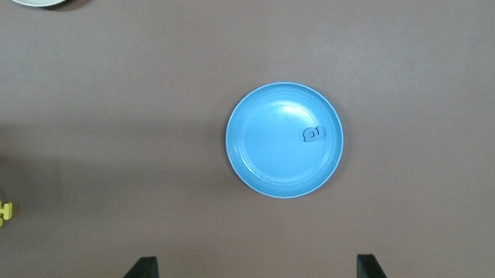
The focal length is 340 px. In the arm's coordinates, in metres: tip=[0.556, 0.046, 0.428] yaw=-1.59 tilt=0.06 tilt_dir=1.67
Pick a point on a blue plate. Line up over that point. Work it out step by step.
Blue plate: at (283, 129)
Where the gripper would land: (287, 141)
Error right in the picture ≈ -0.006 m
Error up in the picture ≈ 0.022 m
Picture right, in the arm's axes = (cos(yaw), sin(yaw)) = (cos(-1.59), sin(-1.59)) = (-0.019, -1.000)
Picture up, in the arm's axes = (-sin(yaw), cos(yaw)) = (1.000, -0.019)
Move = error right * picture right + error up * picture up = -0.006 * (-0.019, -1.000) + 0.022 * (1.000, -0.019) = (0.022, 0.006) m
Goal = tip + move = (0.556, 0.046) + (0.022, 0.006) = (0.578, 0.052) m
Distance to move = sqrt(0.022^2 + 0.006^2) = 0.023 m
Lined up before the move (within 0.02 m)? 0.023 >= 0.02, so no
